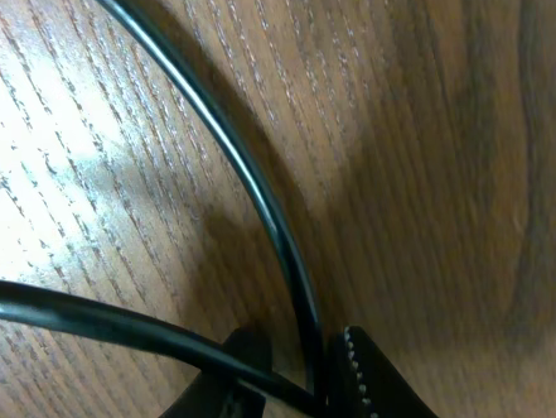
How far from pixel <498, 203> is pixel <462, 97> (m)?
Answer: I'd say 0.028 meters.
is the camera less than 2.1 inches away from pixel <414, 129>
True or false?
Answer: False.
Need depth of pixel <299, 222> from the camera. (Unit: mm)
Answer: The camera is 91 millimeters from pixel <299, 222>.
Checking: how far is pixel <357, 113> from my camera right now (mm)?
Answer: 85 millimeters from the camera.
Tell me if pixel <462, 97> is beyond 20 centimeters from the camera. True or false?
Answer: False.
